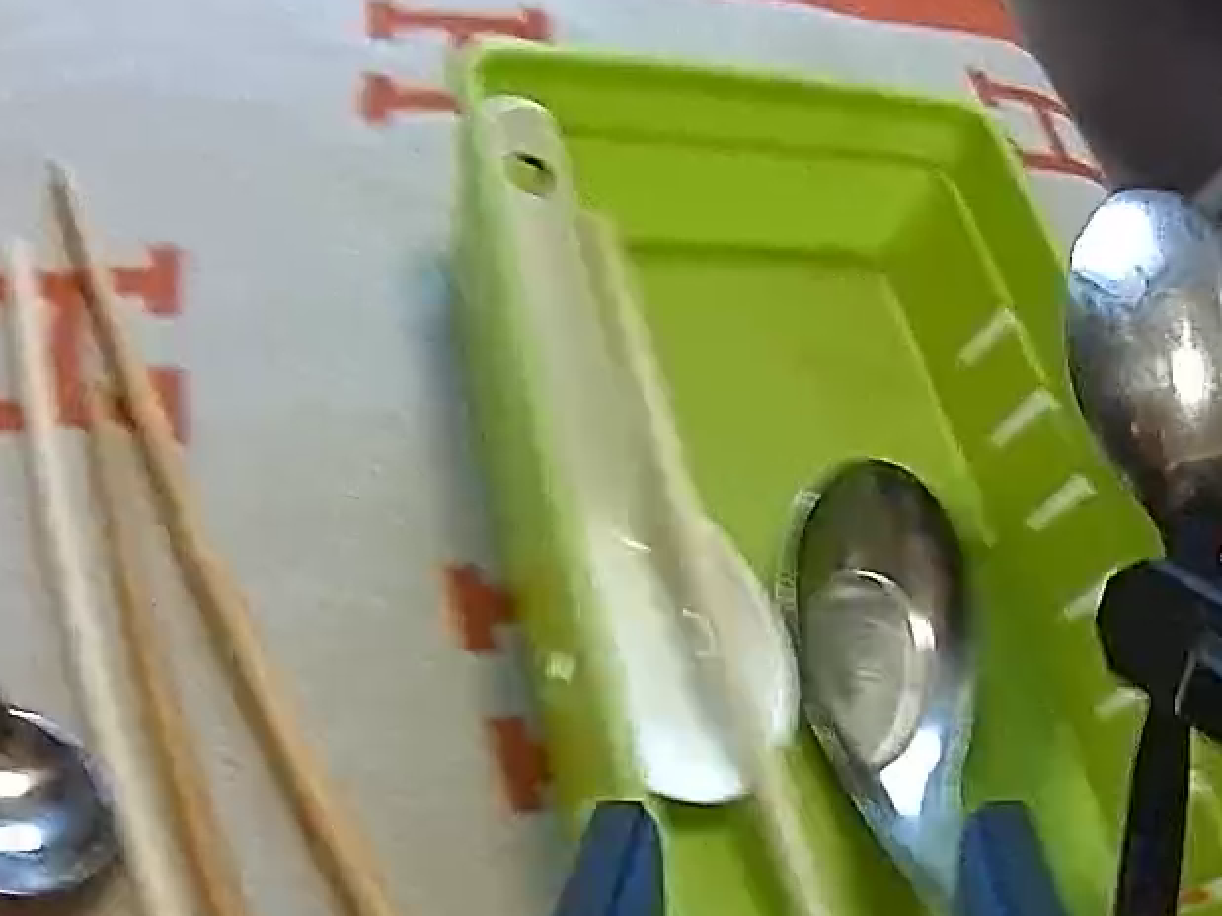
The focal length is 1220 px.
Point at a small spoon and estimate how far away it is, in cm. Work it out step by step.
Position in the image: (873, 583)
Endpoints: (854, 462), (926, 898)
Span in pixels = sqrt((926 - 854)^2 + (898 - 462)^2) = 442 px
True span: about 8.0 cm
Depth = focal length * true span / span in pixels = 1220 * 8.0 / 442 = 22.1 cm
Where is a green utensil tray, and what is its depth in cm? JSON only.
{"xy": [851, 281], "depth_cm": 27.2}
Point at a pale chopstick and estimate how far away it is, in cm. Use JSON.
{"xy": [697, 557], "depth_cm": 20.5}
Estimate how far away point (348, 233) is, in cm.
22.3
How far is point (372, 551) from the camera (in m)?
0.195
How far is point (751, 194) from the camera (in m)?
0.248
